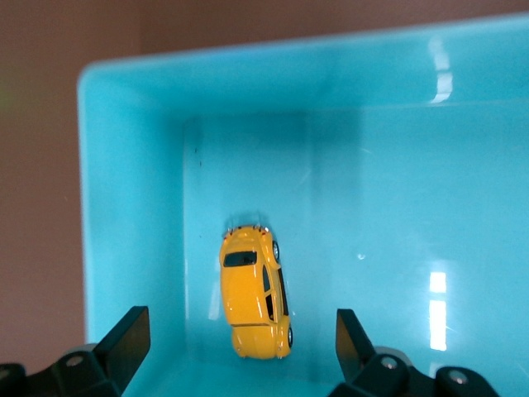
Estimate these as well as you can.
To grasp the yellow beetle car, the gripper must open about 0.05 meters.
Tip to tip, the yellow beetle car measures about 0.10 meters.
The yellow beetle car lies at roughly 0.23 meters from the camera.
